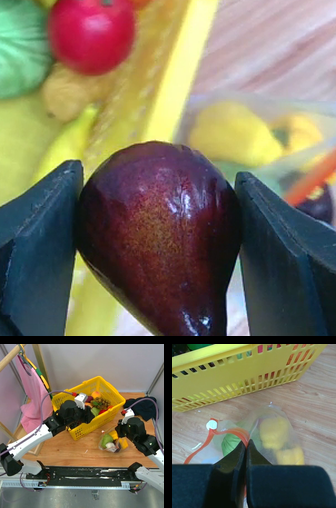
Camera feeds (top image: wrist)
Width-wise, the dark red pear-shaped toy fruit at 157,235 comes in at 0.05 m.
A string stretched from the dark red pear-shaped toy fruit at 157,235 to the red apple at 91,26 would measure 0.26 m.
